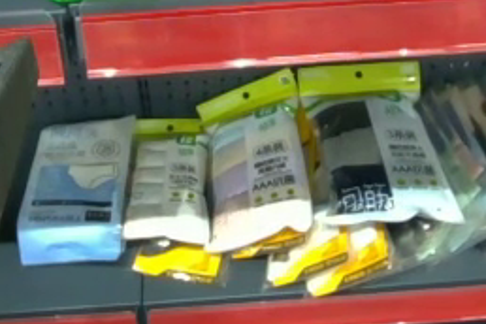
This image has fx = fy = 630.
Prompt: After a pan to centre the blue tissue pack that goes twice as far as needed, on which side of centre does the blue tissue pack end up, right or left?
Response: right

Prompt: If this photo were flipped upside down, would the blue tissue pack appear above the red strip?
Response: yes

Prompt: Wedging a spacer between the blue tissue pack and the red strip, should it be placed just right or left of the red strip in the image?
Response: left

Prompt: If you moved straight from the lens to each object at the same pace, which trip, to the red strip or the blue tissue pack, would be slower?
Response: the blue tissue pack

